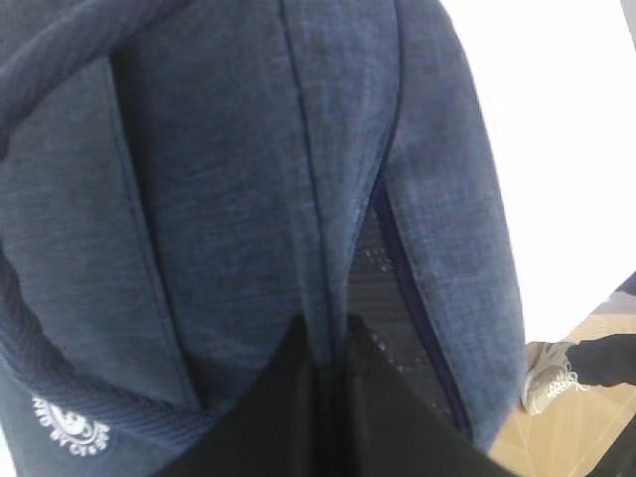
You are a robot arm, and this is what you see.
The range from the camera to pixel (388,458) is 64 mm.
In camera coordinates, pixel (310,381) has a depth of 88 mm.
Pixel (368,348) sits 98 mm from the camera.
From the lens, pixel (302,428) is about 73 mm away.
Measured point to point, pixel (306,364) and pixel (418,398) are 22 mm apart.
The distance from the camera to pixel (306,364) minus the distance to pixel (430,429) comes out to 20 mm.
Pixel (430,429) lies at a distance from pixel (310,381) of about 24 mm.
